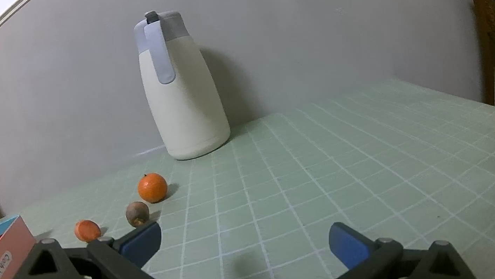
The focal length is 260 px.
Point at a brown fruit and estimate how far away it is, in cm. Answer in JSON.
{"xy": [136, 211], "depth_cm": 28.3}
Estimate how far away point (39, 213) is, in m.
0.469
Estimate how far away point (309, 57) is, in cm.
53.9
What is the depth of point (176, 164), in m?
0.460
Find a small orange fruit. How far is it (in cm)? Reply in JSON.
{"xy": [151, 187], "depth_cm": 33.2}
